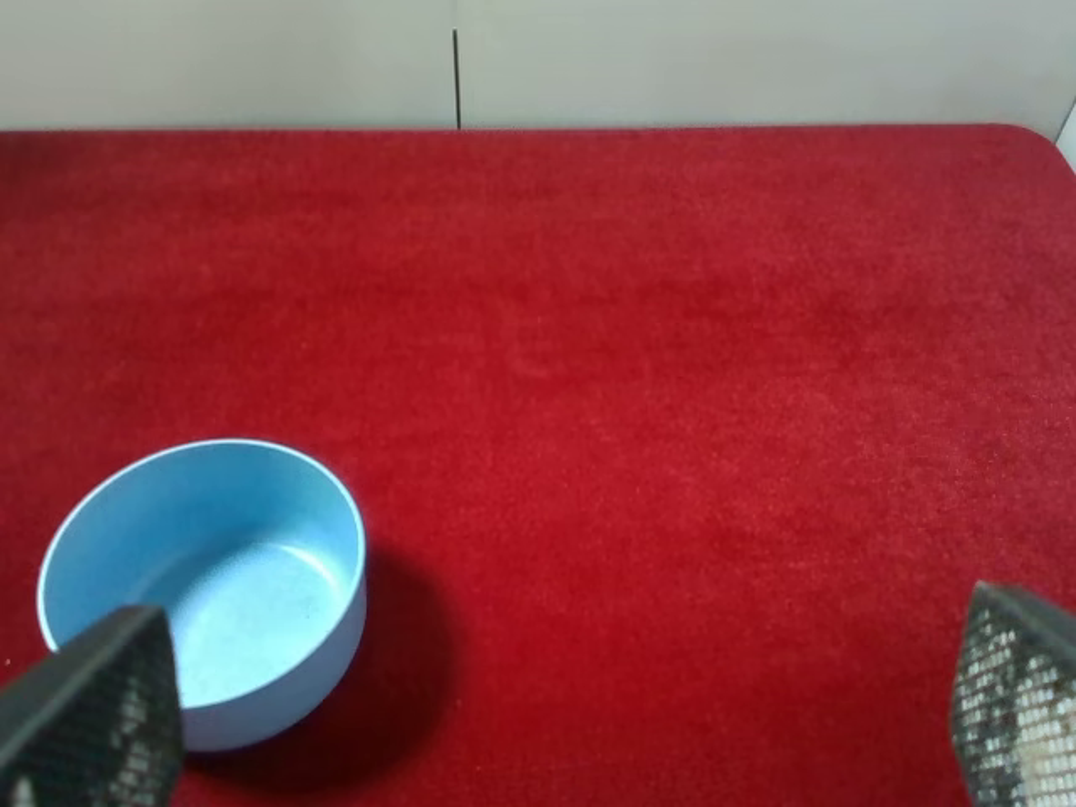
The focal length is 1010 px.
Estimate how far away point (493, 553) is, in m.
0.44
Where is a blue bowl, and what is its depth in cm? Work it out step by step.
Pixel: (204, 580)
Edges: (95, 489), (343, 673)
Size in the image = sqrt((343 - 95)^2 + (673 - 489)^2) = 309 px
True size ≈ 11.8 cm
Depth = focal length * true size / size in the image = 1010 * 11.8 / 309 = 38.6 cm
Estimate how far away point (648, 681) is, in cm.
40.4
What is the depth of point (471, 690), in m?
0.40
